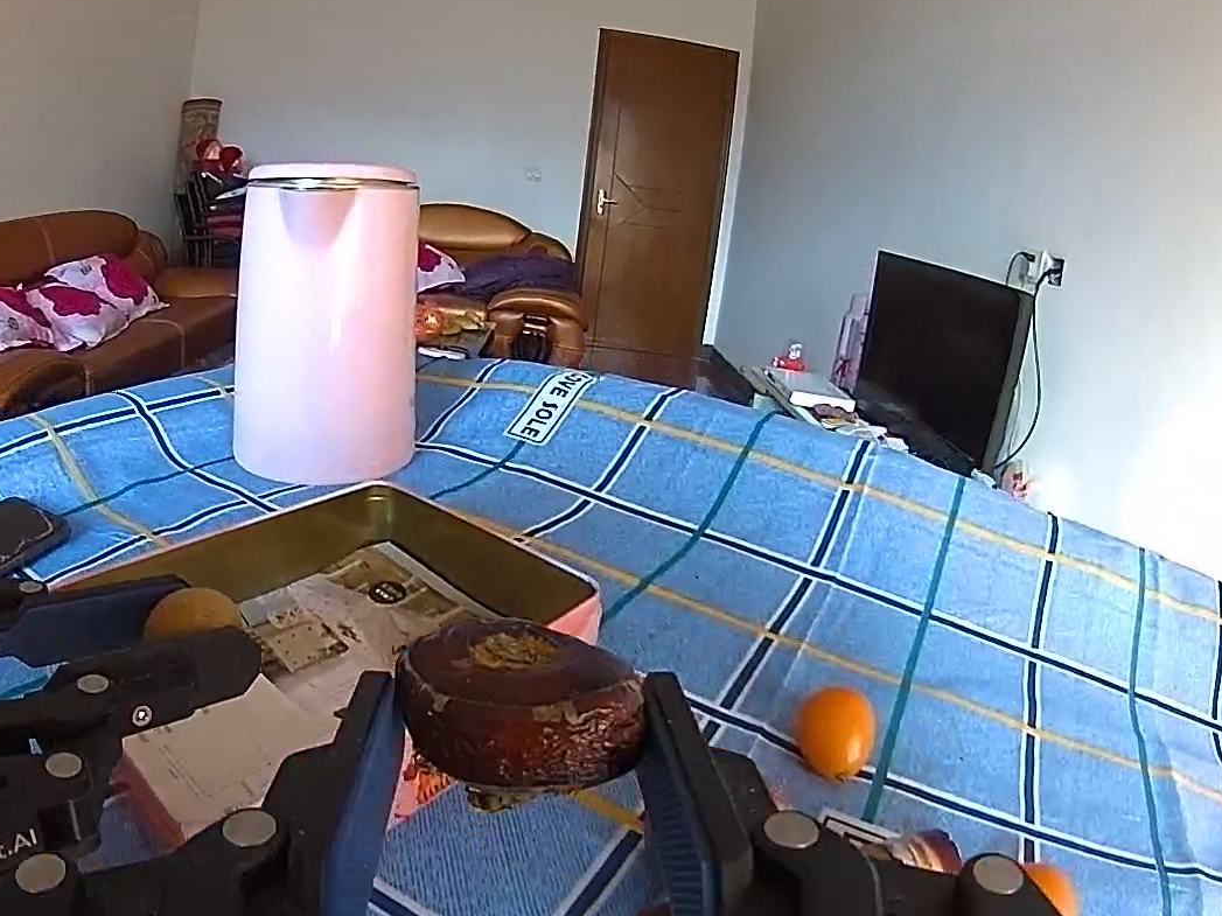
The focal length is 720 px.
Q: What should the robot do to move the TV located at 948,336 to where the dark brown fruit located at 514,705 is? Give the distances along the camera's left/right, up/down and forward/back.
A: 44.1 inches left; 18.4 inches down; 57.9 inches back
Q: in this photo, which way does the yellowish fruit located at 831,721 have to slide to end up at the dark brown fruit located at 514,705: right or left?
A: left
Q: quick one: in the image, would the yellowish fruit located at 831,721 go down or up to get to the TV?
A: up
Q: would the dark brown fruit located at 514,705 travel farther from the camera or closer to it on its way to the yellowish fruit located at 831,721?
A: farther
Q: Based on the image, is the dark brown fruit located at 514,705 more than 0.6 inches across?
A: yes
